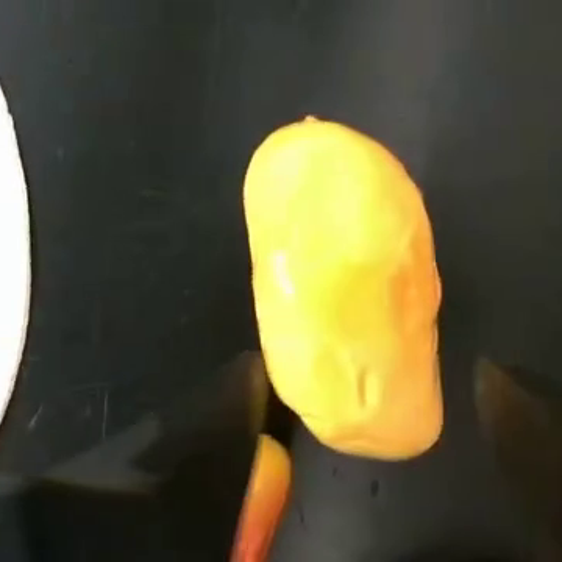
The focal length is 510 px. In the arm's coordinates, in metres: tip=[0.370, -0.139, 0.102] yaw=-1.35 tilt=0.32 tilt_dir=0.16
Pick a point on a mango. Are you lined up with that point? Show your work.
Mango: at (344, 291)
Where the gripper would land: (359, 347)
Error right in the image ≈ -0.005 m
Error up in the image ≈ 0.016 m
Image right, in the arm's axes = (cos(yaw), sin(yaw)) = (cos(-1.35), sin(-1.35)) = (0.219, -0.976)
Image up, in the arm's axes = (-sin(yaw), cos(yaw)) = (0.976, 0.219)
Move = error right × image right + error up × image up = -0.005 × (0.219, -0.976) + 0.016 × (0.976, 0.219) = (0.015, 0.008) m
New position = tip + move = (0.370, -0.139) + (0.015, 0.008) = (0.385, -0.131) m
Length of the move = √(0.015² + 0.008²) = 0.017 m
Lined up (within 0.02 m)? 0.017 < 0.02, so yes
